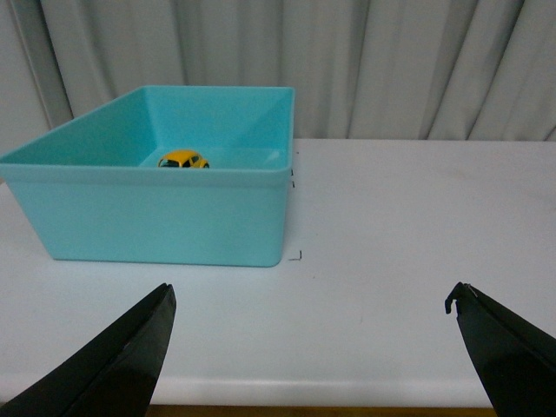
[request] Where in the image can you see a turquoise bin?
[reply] (166, 213)
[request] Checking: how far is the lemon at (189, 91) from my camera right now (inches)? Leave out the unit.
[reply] not in frame
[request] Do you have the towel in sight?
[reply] no
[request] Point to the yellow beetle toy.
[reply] (183, 160)
